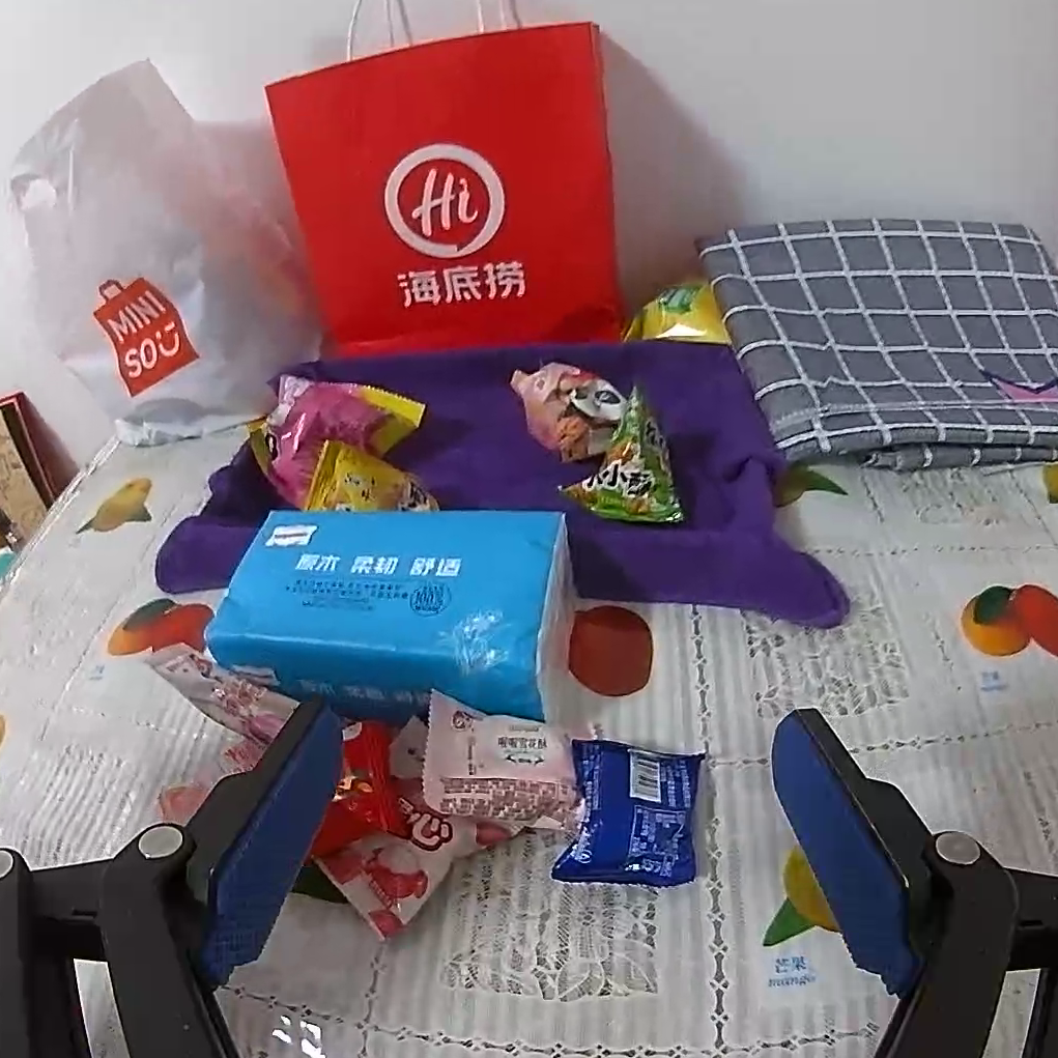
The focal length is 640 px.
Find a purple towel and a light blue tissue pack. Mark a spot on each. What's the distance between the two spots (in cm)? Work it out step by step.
Purple towel: pixel (472, 453), depth ~ 41.8 cm
Light blue tissue pack: pixel (363, 612), depth ~ 24.9 cm
Difference across the image ~ 9.0 cm
Depth difference = 41.8 - 24.9 = 16.9 cm
Distance = sqrt(difference across the image**2 + depth difference**2) = sqrt(9.0**2 + 16.9**2) = 19.1 cm
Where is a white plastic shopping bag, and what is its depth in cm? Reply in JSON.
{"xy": [167, 294], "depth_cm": 39.7}
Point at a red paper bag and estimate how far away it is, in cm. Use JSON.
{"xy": [449, 172], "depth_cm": 37.1}
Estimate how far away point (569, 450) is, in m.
0.362
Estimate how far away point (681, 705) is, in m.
0.271
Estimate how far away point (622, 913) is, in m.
0.204
